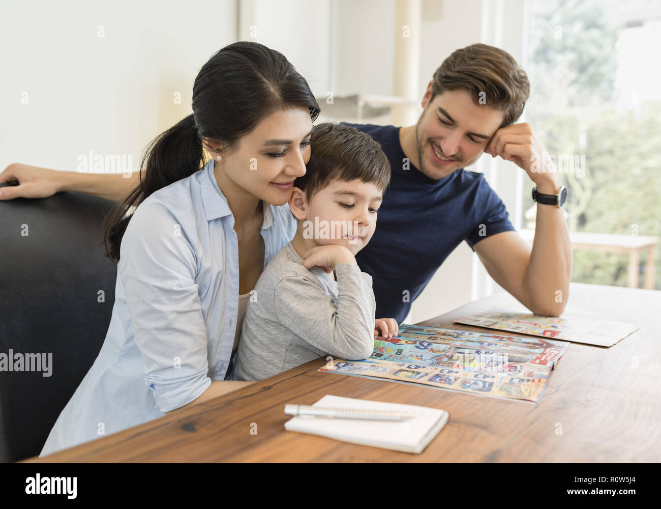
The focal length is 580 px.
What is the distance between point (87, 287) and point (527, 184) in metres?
2.22

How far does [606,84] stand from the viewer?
258cm

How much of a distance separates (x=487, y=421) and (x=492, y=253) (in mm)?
1022

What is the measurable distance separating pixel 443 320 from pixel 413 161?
54cm

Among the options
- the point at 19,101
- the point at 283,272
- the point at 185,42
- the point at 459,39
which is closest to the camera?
the point at 283,272

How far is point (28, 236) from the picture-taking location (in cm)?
111

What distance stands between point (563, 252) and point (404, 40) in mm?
1367

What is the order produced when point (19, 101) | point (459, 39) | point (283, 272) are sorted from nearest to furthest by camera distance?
point (283, 272) → point (19, 101) → point (459, 39)

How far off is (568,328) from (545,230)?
32 centimetres

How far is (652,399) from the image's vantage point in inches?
32.5

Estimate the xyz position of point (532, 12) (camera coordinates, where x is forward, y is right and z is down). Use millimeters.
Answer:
(2713, 952, -1139)

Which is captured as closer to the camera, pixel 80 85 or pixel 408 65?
pixel 80 85

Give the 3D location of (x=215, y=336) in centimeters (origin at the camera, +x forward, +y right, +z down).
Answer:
(107, -21, 15)

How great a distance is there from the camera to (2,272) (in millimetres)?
1052

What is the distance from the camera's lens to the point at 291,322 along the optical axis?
0.99m

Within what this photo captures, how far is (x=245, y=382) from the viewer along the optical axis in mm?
986

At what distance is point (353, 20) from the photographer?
2.85 m

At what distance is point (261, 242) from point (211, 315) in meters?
0.25

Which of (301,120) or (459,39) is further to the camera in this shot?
(459,39)

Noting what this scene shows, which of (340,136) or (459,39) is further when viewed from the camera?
(459,39)

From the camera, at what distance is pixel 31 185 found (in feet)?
3.82

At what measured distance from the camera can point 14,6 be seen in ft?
5.16

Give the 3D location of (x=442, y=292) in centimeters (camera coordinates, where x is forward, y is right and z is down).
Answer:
(279, 54, 19)
